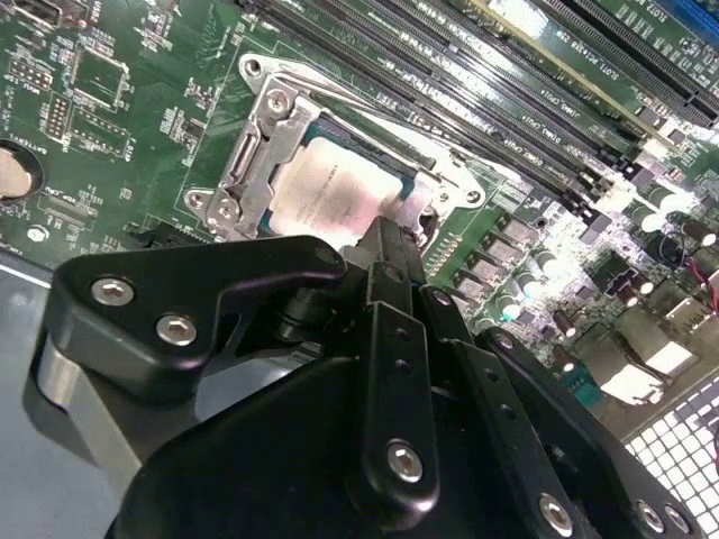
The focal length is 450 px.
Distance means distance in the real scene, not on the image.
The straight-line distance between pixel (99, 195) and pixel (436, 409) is 16.0 cm.
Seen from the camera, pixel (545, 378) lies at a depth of 10.8 cm.
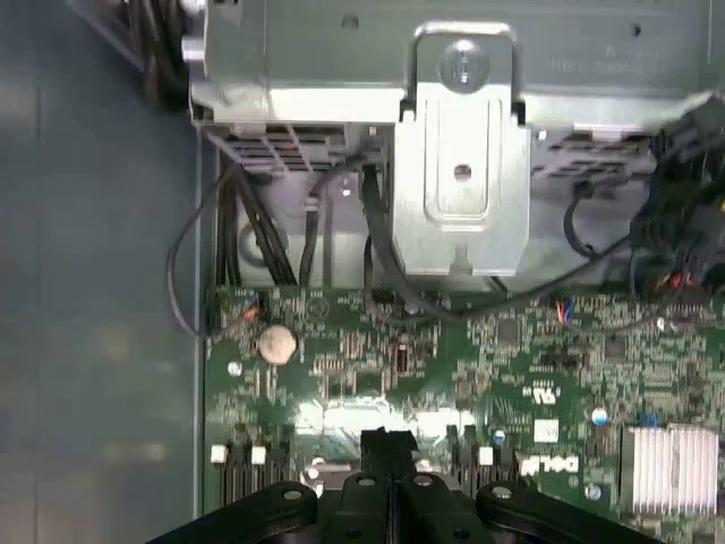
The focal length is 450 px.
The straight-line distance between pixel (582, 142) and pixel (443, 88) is 6.4 cm.
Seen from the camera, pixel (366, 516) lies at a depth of 9.4 cm.
